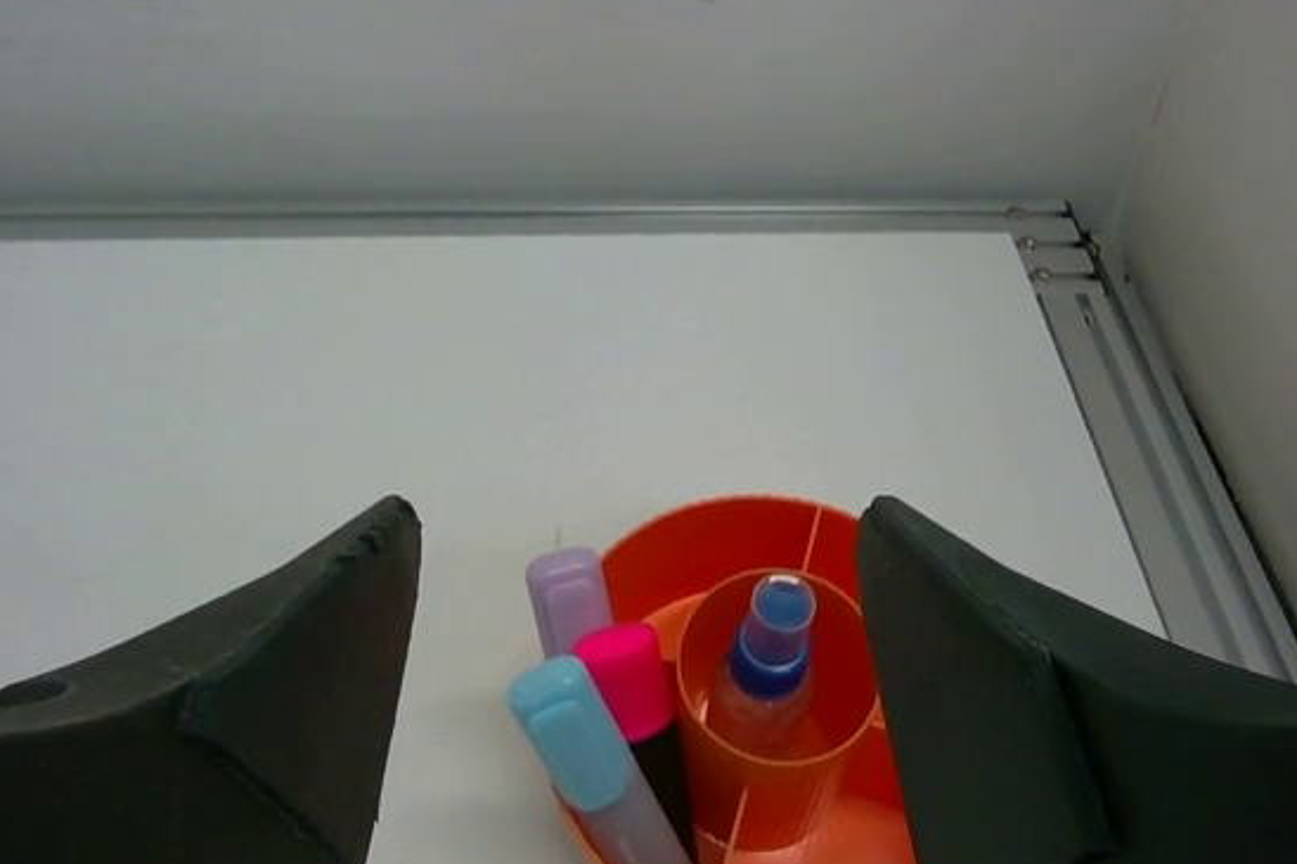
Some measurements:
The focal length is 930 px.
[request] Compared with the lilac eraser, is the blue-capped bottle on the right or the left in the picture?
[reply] right
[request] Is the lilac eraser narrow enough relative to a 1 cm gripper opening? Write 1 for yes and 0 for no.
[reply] 0
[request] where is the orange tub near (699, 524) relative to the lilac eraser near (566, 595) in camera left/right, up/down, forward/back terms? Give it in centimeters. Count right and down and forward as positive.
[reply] [+4.3, -1.1, +6.4]
